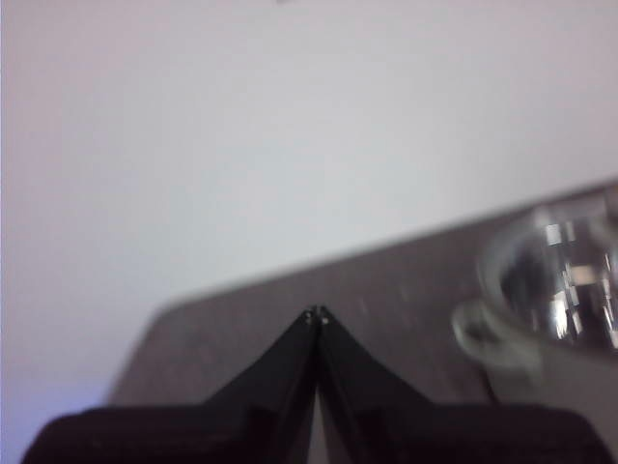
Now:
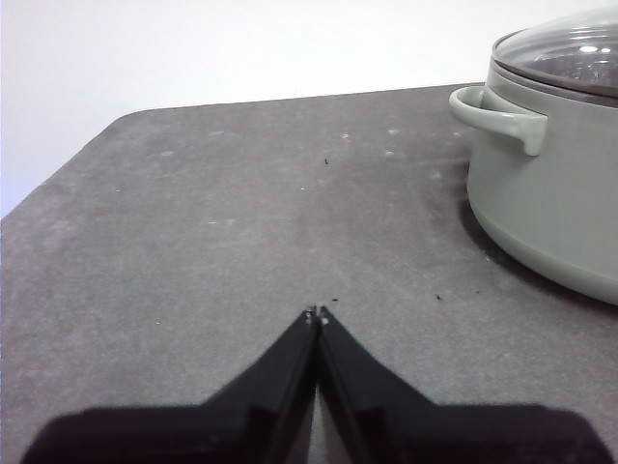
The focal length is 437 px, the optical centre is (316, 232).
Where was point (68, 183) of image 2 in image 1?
hidden
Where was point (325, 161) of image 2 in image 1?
hidden
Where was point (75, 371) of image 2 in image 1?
out of view
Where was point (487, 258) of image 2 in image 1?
hidden
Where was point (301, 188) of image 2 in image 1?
hidden
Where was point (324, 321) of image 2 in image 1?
on the gripper
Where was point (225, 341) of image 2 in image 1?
out of view
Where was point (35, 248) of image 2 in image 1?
out of view
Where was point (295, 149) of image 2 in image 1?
hidden
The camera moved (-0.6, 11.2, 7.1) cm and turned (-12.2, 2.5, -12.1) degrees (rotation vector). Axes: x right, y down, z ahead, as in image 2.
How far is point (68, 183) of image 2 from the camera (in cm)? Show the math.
In image 1: hidden, so can't triangulate
Depth ≈ 52.0 cm
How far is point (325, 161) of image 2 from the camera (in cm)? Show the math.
In image 1: hidden, so can't triangulate
Depth ≈ 51.4 cm
